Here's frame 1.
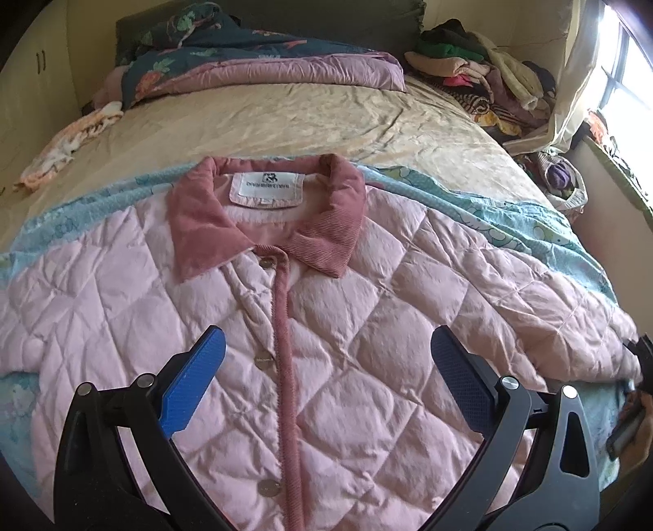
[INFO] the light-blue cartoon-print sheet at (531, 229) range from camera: 34.4 cm.
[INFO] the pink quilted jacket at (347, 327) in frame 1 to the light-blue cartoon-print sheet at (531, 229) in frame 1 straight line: 40.1 cm.
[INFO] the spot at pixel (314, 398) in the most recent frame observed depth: 16.1 cm.
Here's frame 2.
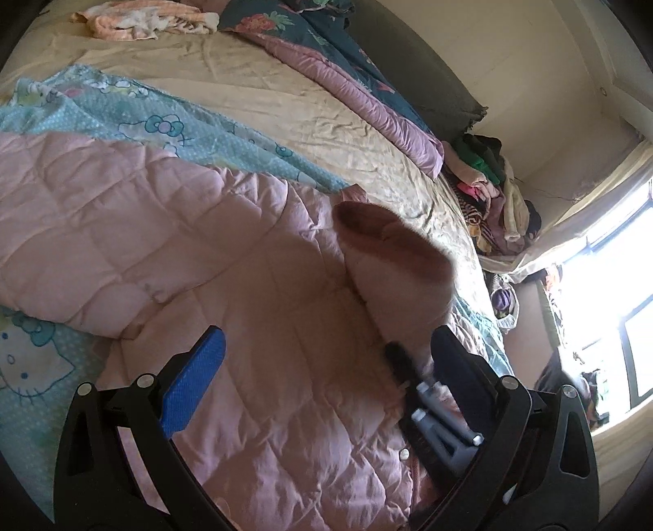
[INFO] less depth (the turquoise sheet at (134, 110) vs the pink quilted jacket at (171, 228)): The pink quilted jacket.
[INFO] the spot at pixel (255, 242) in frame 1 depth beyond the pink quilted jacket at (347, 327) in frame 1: 4.3 cm.
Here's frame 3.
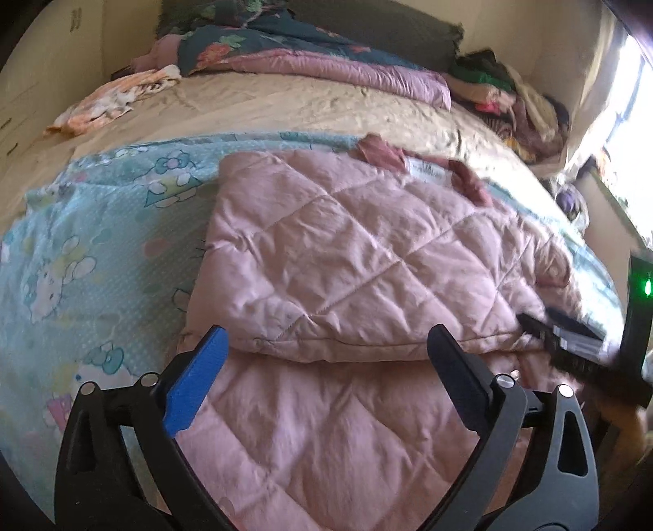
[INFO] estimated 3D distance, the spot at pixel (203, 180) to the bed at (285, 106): 35.9 cm.
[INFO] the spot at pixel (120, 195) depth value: 22.6 cm.
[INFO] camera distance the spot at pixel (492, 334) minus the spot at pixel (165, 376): 7.5 cm.
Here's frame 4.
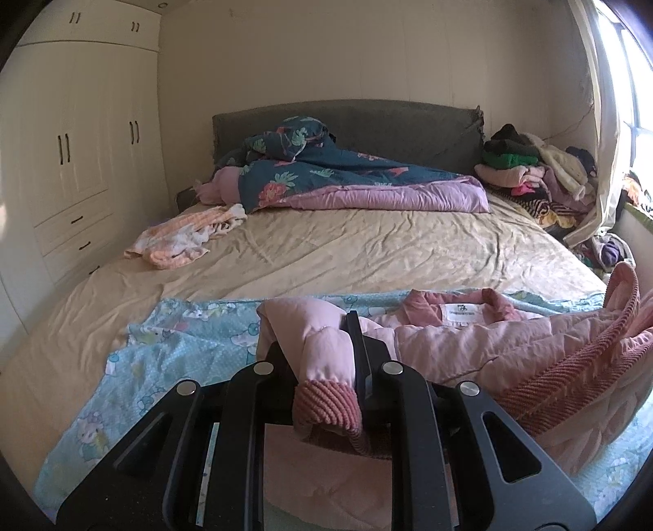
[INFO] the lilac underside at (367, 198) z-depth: 105.8 cm.
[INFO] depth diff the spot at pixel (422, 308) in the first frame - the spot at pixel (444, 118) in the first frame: -45.3 cm.
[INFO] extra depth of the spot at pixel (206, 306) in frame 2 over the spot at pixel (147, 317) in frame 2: 3.0 cm.
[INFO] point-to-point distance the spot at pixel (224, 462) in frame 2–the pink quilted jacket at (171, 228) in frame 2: 17.1 cm.
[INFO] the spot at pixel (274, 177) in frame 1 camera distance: 30.1 cm.
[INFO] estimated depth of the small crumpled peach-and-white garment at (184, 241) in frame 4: 79.0 cm.
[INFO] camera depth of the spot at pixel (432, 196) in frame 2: 92.8 cm.
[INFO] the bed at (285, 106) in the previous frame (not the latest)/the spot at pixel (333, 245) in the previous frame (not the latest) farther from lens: The bed at (285, 106) in the previous frame (not the latest).
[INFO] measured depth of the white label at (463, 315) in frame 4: 41.0 cm.
